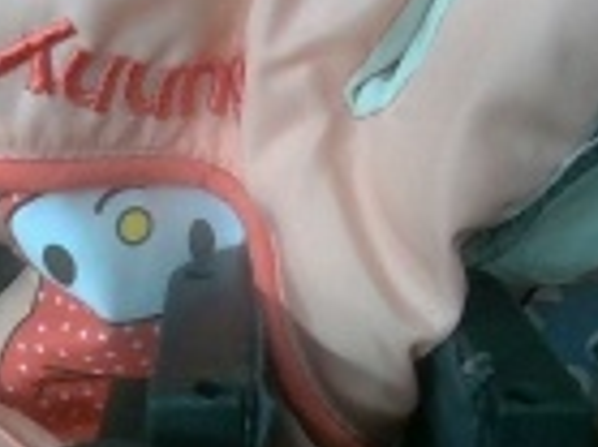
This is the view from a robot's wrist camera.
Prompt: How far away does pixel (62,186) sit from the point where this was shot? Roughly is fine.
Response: about 10 centimetres

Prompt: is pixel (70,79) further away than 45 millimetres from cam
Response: yes

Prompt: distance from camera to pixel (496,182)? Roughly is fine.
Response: about 9 centimetres

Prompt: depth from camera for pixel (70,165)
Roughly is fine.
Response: about 10 centimetres

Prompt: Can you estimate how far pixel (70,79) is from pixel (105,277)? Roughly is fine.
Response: about 2 centimetres

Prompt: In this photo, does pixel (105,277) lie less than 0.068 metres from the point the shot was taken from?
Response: no

